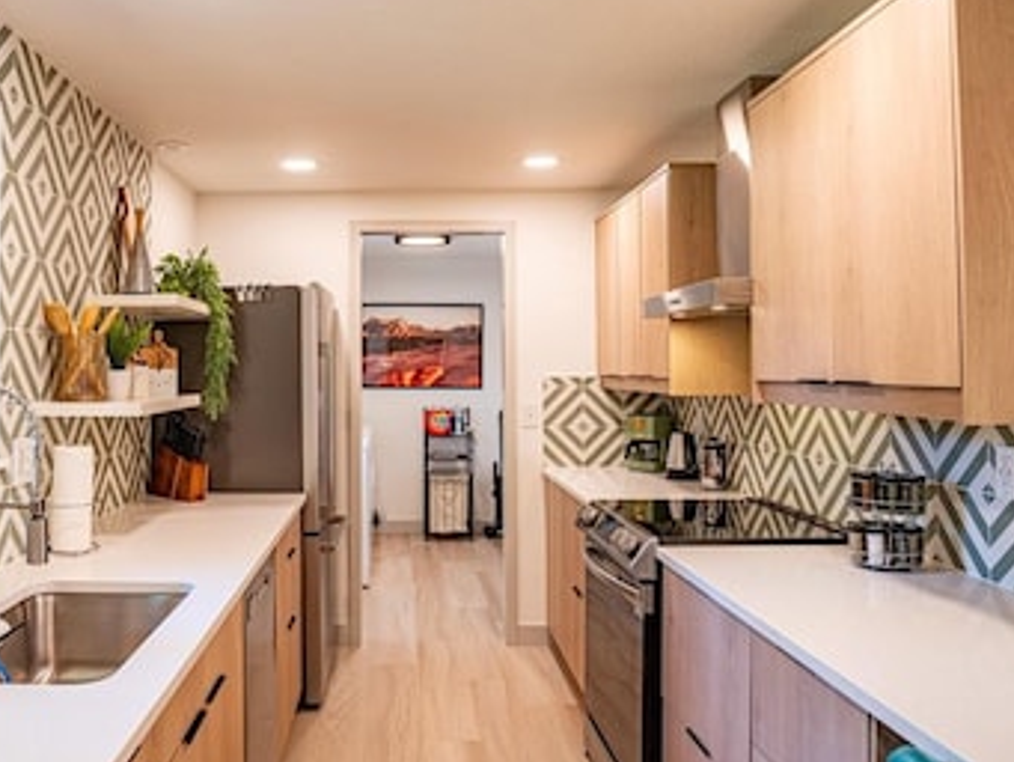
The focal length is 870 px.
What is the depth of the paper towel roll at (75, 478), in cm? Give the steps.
Opposite edges: (71, 444), (71, 505)
Actual span: about 16.7 cm
Span in the image = 505 - 444 = 61 px
Depth = focal length * actual span / span in the image = 870 * 16.7 / 61 = 238.2 cm
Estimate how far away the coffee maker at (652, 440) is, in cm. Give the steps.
Opposite edges: (658, 409), (657, 472)
Actual span: about 30.3 cm
Span in the image = sqrt((658 - 657)^2 + (472 - 409)^2) = 63 px
Depth = focal length * actual span / span in the image = 870 * 30.3 / 63 = 418.4 cm
